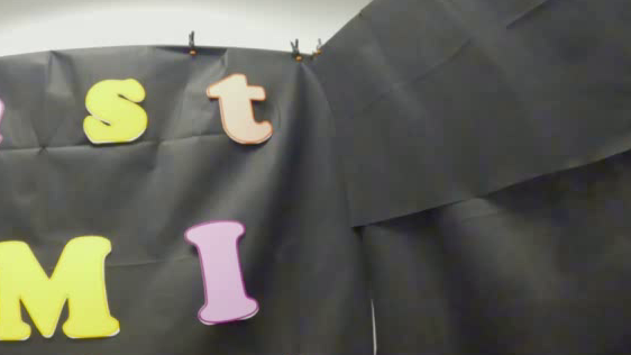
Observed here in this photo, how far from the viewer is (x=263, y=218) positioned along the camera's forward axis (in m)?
0.975

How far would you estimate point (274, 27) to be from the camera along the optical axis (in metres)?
1.548

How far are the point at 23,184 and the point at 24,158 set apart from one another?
9.0 centimetres

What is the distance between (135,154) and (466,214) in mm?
884

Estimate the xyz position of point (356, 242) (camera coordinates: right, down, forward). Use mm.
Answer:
(133, 216, 1092)

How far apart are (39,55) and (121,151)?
1.698 ft

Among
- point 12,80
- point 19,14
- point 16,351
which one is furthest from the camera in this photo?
point 19,14

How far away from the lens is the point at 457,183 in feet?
2.709

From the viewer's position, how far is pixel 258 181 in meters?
1.016

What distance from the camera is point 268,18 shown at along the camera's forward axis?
1563 mm

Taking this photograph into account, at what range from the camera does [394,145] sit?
0.999 m

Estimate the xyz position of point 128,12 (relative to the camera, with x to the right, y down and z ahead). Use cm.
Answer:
(-69.3, -83.0, 123.3)

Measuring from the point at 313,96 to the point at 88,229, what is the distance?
87.9cm

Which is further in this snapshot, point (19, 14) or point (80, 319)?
point (19, 14)

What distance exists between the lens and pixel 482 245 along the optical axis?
0.752 m

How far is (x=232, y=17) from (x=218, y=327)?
1418mm

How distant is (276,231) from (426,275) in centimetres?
43.9

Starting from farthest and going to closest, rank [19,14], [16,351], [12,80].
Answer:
1. [19,14]
2. [12,80]
3. [16,351]

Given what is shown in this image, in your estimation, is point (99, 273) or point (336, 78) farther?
point (336, 78)

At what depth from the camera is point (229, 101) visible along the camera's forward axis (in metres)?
1.095

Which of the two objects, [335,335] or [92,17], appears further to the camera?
[92,17]

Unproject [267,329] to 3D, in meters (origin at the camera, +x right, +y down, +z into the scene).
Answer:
(-0.107, 0.465, 0.898)

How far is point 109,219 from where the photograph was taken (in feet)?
2.681
